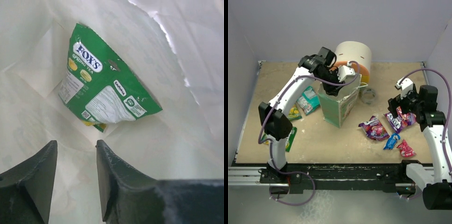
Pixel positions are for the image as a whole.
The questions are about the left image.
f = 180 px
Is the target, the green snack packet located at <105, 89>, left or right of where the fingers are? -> Looks like right.
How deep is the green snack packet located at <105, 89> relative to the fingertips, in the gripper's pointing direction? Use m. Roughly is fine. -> Roughly 0.10 meters.
